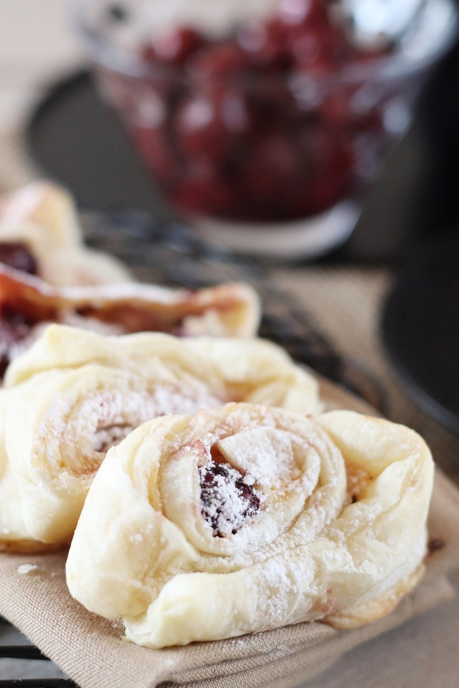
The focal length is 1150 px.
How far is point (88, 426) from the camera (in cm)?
30.8
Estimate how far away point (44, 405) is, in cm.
30.7
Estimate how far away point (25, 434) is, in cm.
30.3
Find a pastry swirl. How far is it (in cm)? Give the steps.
Position in the image: (251, 524)
Edge pixels: (69, 552), (427, 496)
Span in the image = sqrt((427 - 69)**2 + (552 - 496)**2) = 362 px
Real span ~ 9.0 cm
Distance = focal length * real span / span in the image = 1150 * 9.0 / 362 = 28.6 cm
